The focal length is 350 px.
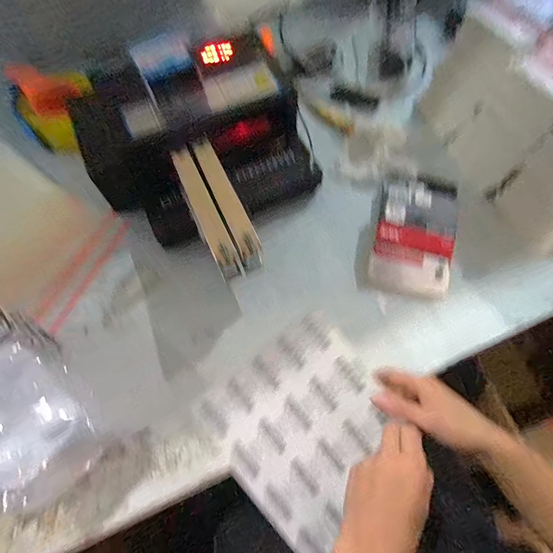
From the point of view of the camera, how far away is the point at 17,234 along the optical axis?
0.523 m

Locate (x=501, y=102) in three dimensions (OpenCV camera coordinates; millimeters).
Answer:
(309, -239, 478)

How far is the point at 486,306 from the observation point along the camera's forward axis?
18.97 inches

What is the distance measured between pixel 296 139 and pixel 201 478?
0.469 meters

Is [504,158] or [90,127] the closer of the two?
[90,127]

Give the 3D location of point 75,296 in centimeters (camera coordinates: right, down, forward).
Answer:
(-27.8, 2.7, 48.2)

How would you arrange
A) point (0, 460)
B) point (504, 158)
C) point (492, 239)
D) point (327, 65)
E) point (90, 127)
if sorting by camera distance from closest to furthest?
1. point (0, 460)
2. point (90, 127)
3. point (504, 158)
4. point (492, 239)
5. point (327, 65)

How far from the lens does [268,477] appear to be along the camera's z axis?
0.403 m

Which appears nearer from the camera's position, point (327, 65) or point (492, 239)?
point (492, 239)

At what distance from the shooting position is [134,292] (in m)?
0.485

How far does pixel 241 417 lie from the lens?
0.409m

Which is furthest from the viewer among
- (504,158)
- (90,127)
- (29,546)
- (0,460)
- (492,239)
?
(492,239)

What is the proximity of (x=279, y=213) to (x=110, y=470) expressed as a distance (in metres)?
0.399

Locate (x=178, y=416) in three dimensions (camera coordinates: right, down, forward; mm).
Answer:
(-117, 167, 414)

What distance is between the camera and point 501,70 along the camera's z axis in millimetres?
463

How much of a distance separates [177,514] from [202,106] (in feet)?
1.823

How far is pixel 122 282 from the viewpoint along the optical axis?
0.491 metres

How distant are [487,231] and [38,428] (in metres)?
0.647

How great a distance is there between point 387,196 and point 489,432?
0.307 meters

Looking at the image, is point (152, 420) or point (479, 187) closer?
point (152, 420)

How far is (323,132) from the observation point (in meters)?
0.595

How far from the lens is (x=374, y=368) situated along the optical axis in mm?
383

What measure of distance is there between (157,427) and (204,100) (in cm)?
42.2
